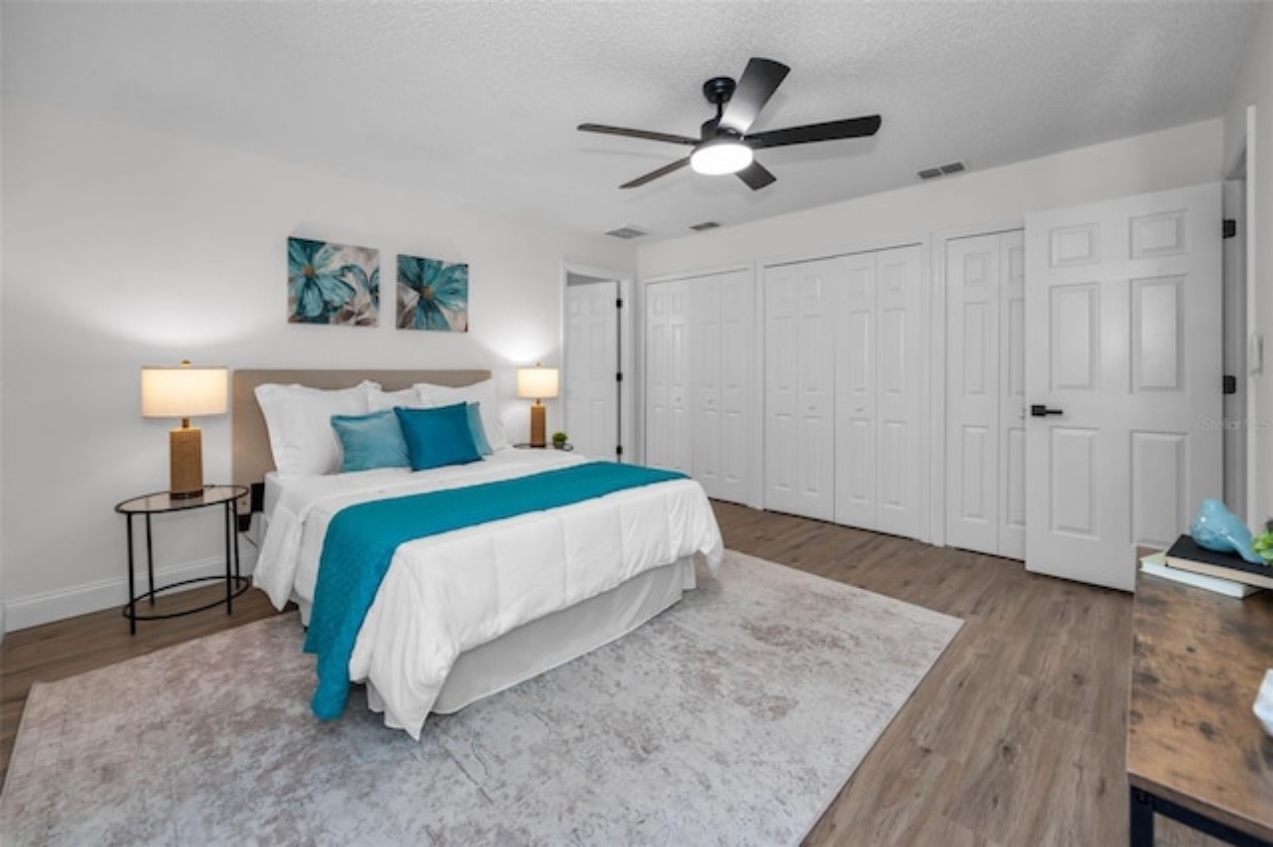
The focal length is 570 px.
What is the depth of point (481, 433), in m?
3.75
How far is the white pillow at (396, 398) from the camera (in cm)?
366.2
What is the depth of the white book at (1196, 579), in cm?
144.2
